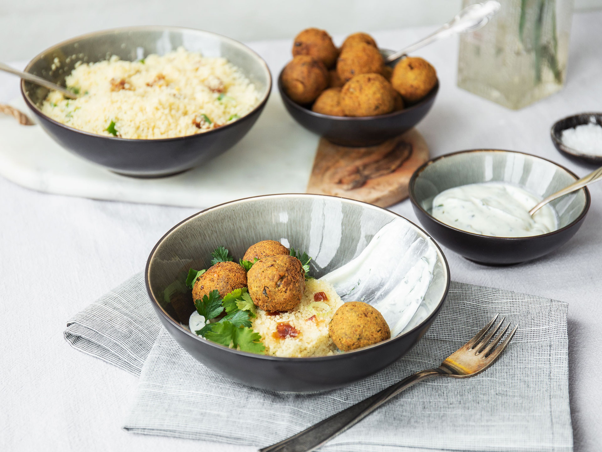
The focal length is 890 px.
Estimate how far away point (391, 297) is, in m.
0.600
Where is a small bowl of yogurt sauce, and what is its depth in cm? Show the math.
Position in the image: (496, 205)
Edge pixels: (409, 195), (584, 214)
Size in the image = √((584 - 409)² + (214 - 195)²) = 176 px
Physical size ≈ 13.8 cm
Depth = focal length × physical size / size in the image = 890 × 13.8 / 176 = 69.8 cm
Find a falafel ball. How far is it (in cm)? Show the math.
Position in the image: (357, 326)
Edge pixels: (328, 327), (388, 325)
Size in the image = √((388 - 328)² + (327 - 325)²) = 60 px
Physical size ≈ 3.7 cm
Depth = focal length × physical size / size in the image = 890 × 3.7 / 60 = 54.9 cm
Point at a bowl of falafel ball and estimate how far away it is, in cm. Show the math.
Position in the image: (297, 288)
Edge pixels: (147, 288), (446, 290)
Size in the image = √((446 - 147)² + (290 - 288)²) = 299 px
Physical size ≈ 19.6 cm
Depth = focal length × physical size / size in the image = 890 × 19.6 / 299 = 58.3 cm
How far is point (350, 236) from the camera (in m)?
0.635
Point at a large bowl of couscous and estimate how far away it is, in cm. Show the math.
Position in the image: (149, 96)
Edge pixels: (25, 98), (268, 94)
Size in the image = √((268 - 25)² + (98 - 94)²) = 243 px
Physical size ≈ 21.8 cm
Depth = focal length × physical size / size in the image = 890 × 21.8 / 243 = 79.8 cm
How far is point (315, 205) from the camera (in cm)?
63.7
